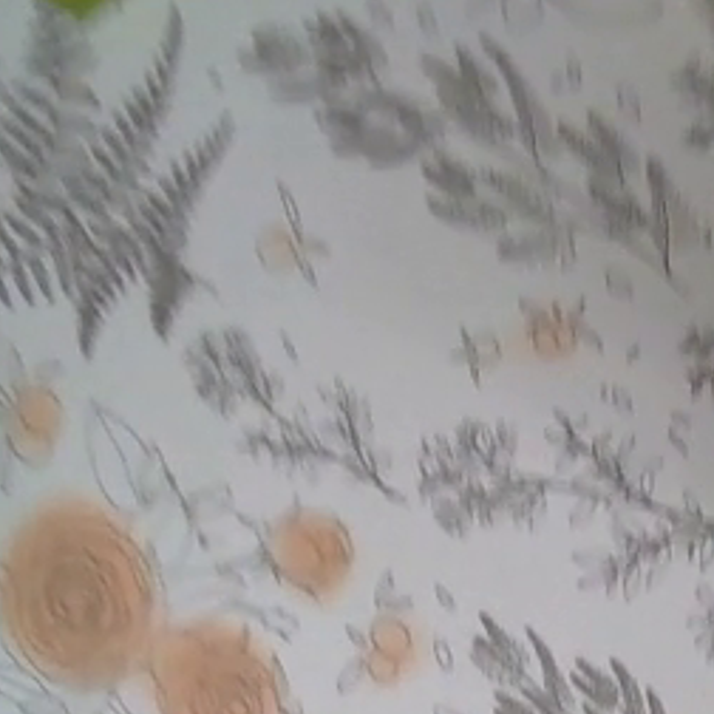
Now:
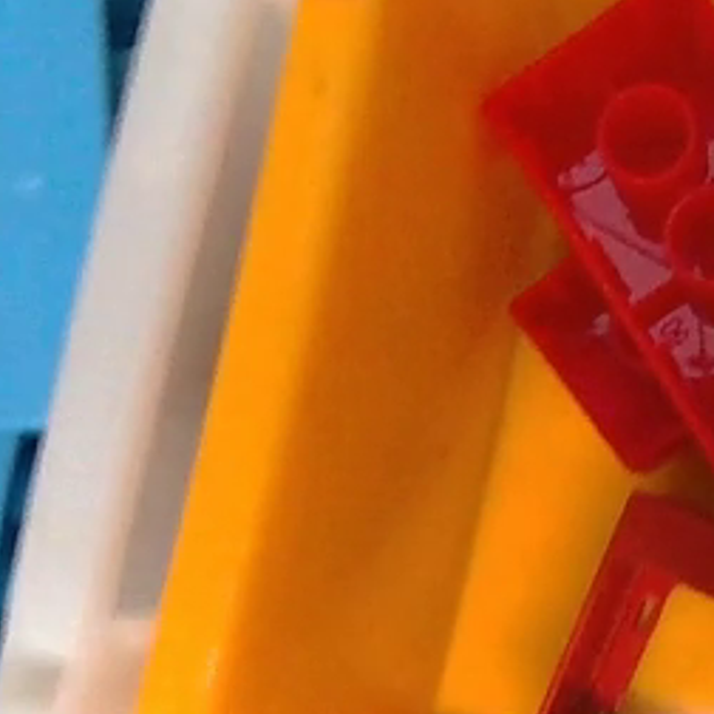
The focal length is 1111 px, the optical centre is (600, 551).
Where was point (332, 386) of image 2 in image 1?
out of view
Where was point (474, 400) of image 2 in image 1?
out of view
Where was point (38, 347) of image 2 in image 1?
out of view
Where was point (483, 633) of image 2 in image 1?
out of view
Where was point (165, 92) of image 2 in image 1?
out of view
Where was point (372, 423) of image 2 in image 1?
out of view
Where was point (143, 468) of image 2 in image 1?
out of view
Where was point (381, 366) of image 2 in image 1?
out of view
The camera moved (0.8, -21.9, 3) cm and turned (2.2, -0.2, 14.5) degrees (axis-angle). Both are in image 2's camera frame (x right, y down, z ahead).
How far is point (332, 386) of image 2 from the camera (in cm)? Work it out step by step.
Match in image 1: out of view, so can't triangulate
Depth by eye ≈ 12.5 cm
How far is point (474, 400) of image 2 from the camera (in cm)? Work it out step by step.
Match in image 1: out of view, so can't triangulate
Depth by eye ≈ 17.0 cm
